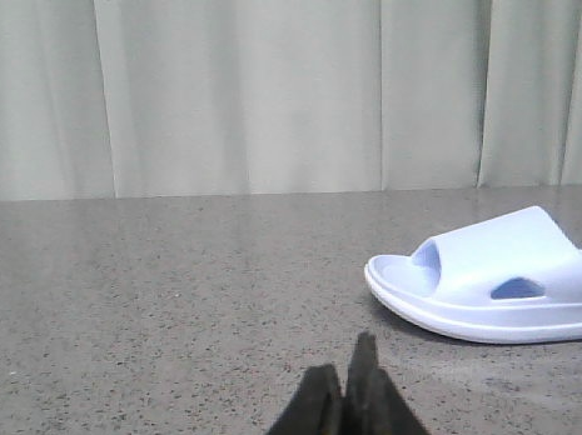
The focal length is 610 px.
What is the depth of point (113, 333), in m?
0.386
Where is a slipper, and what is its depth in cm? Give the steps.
Location: (503, 280)
Edge pixels: (552, 220), (560, 339)
Size in pixels = √((560 - 552)² + (339 - 220)²) = 119 px
True size ≈ 7.2 cm
Depth = focal length × true size / size in pixels = 610 × 7.2 / 119 = 36.9 cm
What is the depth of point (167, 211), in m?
0.669
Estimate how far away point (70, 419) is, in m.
0.298
